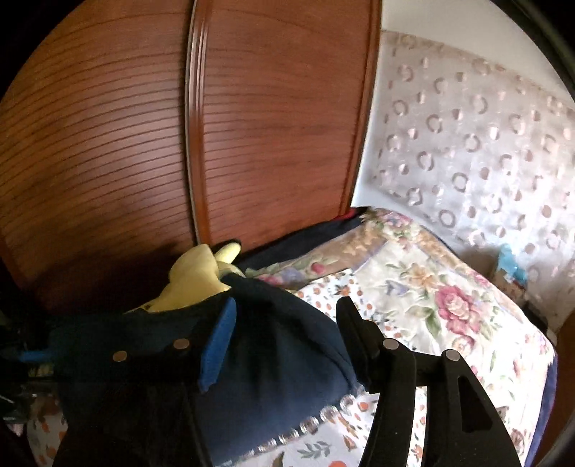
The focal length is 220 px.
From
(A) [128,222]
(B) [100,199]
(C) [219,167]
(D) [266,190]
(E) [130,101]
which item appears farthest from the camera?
(D) [266,190]

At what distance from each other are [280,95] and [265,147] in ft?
0.457

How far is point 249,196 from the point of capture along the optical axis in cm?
57.3

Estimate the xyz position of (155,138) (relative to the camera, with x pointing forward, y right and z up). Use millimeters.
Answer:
(336, -251, 203)

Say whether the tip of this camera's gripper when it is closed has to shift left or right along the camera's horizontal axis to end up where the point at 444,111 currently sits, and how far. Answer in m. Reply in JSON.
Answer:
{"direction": "right", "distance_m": 0.597}

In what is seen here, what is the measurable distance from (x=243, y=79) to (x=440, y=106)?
73.4 cm

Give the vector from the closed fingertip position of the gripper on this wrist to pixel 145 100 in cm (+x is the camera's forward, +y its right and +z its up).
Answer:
(14.5, -25.6, 29.5)

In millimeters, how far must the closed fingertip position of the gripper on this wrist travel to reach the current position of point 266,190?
509

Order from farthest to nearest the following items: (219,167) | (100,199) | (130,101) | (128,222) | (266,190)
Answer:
(266,190) > (219,167) > (128,222) > (100,199) > (130,101)

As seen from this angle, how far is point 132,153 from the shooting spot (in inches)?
12.57

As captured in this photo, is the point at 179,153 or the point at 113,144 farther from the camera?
the point at 179,153

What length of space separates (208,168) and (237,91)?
185 mm

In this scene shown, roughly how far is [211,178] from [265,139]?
0.164 metres

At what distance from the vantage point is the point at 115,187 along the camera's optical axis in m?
0.329

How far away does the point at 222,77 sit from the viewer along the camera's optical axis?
0.340 metres

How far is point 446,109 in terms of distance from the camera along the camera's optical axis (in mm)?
568

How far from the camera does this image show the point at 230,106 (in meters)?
0.395

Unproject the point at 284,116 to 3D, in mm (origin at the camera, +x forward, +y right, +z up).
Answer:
(494, -7, 323)

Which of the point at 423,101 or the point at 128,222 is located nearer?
the point at 128,222

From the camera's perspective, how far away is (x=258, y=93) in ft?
1.355

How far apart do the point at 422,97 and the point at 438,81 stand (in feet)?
0.356

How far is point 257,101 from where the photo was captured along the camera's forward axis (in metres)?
0.425

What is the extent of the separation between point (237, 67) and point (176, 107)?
0.150m

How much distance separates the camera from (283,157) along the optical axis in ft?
1.872

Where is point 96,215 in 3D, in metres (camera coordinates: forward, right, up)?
(0.324, -0.384, 0.060)
